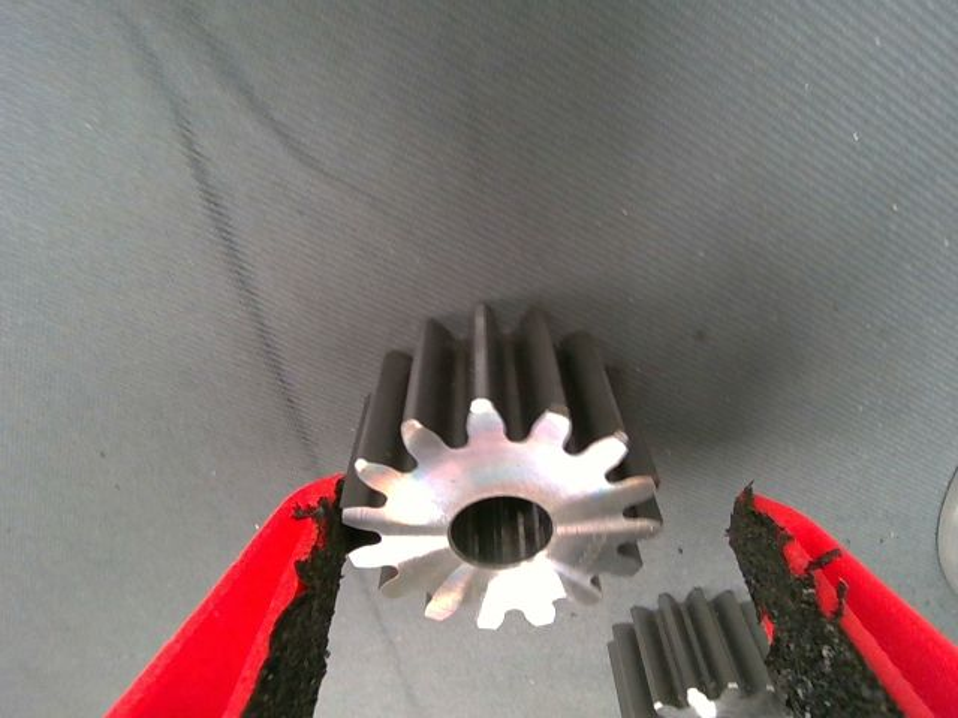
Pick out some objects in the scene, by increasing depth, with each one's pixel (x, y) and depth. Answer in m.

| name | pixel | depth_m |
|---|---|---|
| metal gear | [496, 468] | 0.080 |
| round silver metal object | [587, 512] | 0.085 |
| metal gear | [698, 657] | 0.143 |

